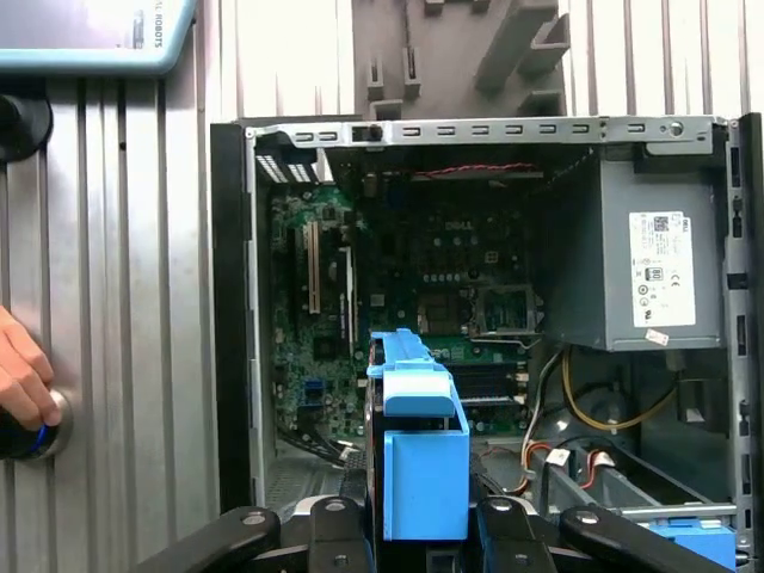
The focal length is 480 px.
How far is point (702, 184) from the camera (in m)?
0.320
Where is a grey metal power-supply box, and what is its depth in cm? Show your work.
Location: (638, 273)
Edge pixels: (634, 164), (634, 350)
Size in the image = 350 - 164 = 186 px
True size ≈ 12.6 cm
Depth = focal length × true size / size in the image = 480 × 12.6 / 186 = 32.5 cm
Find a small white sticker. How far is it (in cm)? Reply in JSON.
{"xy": [657, 337], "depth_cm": 31.8}
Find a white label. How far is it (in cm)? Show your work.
Location: (661, 235)
Edge pixels: (659, 211), (665, 324)
Size in the image = √((665 - 659)² + (324 - 211)²) = 113 px
True size ≈ 7.7 cm
Depth = focal length × true size / size in the image = 480 × 7.7 / 113 = 32.7 cm
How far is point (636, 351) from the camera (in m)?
0.461
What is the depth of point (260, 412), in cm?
30.3
